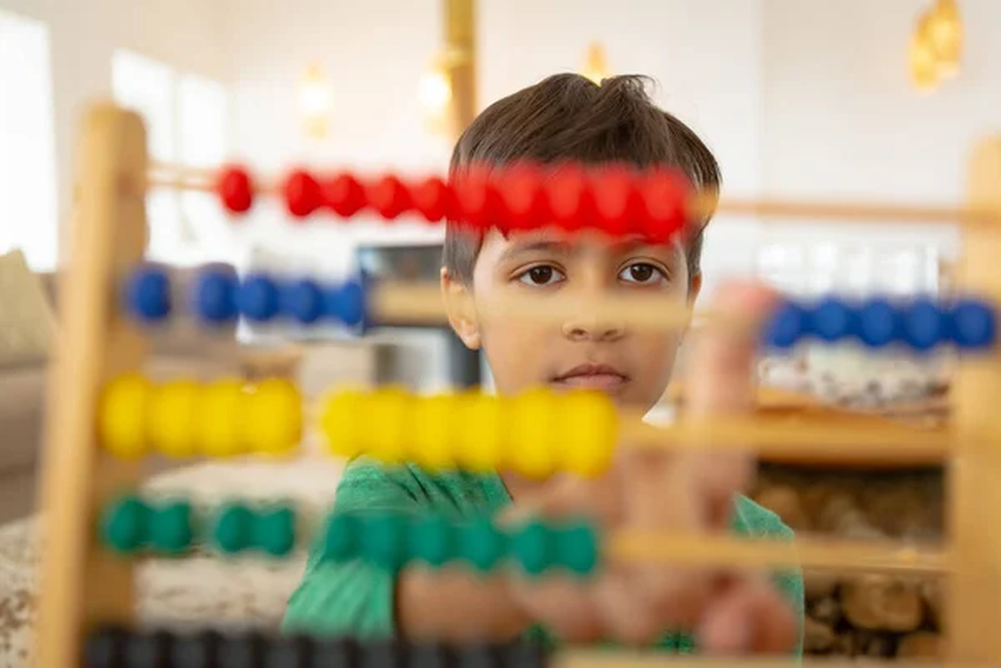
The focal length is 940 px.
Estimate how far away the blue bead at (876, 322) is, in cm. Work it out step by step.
Edges: (879, 298), (879, 346)
Physical size ≈ 3.0 cm
Size in the image = 346 − 298 = 48 px
Depth = focal length × physical size / size in the image = 940 × 3.0 / 48 = 58.8 cm
